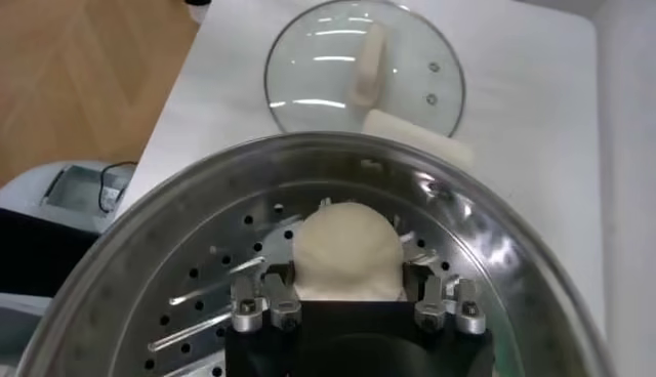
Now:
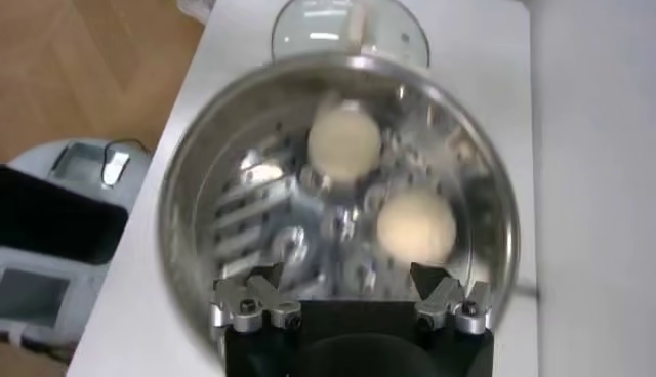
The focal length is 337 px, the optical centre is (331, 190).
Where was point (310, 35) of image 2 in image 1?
[316, 59]
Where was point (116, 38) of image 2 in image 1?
[125, 48]
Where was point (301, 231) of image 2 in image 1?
out of view
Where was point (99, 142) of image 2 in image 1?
[97, 166]
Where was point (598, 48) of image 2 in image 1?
out of view
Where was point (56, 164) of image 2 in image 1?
[50, 189]
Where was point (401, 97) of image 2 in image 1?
[429, 188]
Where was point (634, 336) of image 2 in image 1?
out of view
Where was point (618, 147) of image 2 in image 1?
out of view
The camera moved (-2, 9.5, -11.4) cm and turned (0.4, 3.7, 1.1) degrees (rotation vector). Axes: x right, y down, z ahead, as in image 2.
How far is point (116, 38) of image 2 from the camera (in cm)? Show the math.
In image 1: (125, 48)
Lens distortion: small
With the camera's turn undone = (125, 48) rotated by (-0.4, -3.7, -1.1) degrees = (92, 49)
Parallax in x = 92 − 116 = -24 px
Pixels from centre = 92 − 331 = -239 px
Depth = (focal length × move right − pixels from centre × move ahead) / parallax = (337 × (-2) − (-239) × (-11.4)) / (-24) = (-674 − 2724.6) / (-24) = -3398.6 / (-24) = 141.6 cm
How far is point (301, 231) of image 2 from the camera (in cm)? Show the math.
In image 1: out of view, so can't triangulate
Depth by eye ≈ 33.8 cm
